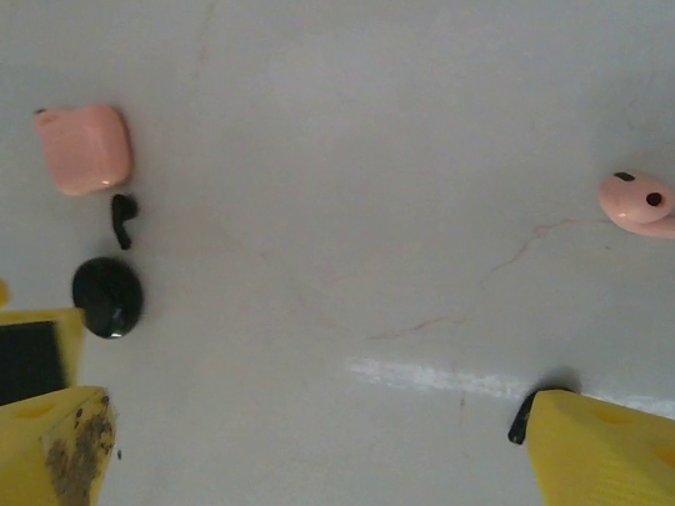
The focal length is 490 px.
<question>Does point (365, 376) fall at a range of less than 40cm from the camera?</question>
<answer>Yes</answer>
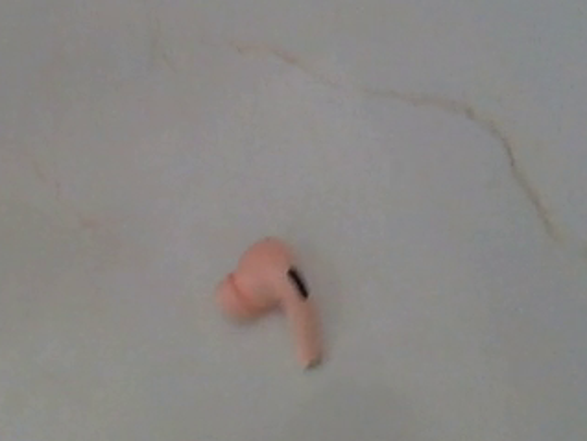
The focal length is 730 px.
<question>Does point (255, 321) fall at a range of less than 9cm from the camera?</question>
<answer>No</answer>
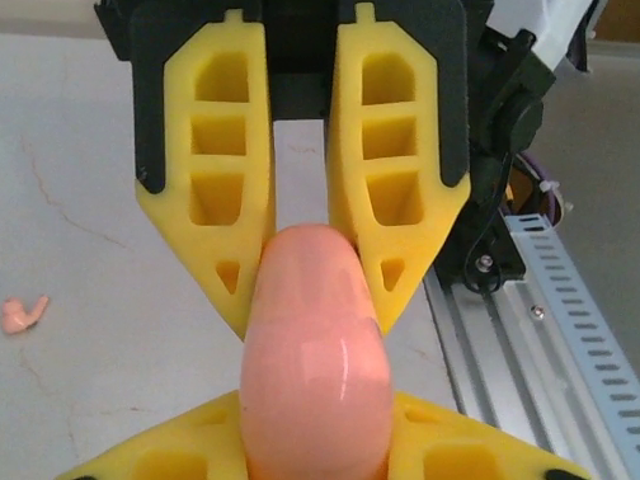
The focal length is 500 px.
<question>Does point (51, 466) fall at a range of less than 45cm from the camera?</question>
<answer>Yes</answer>
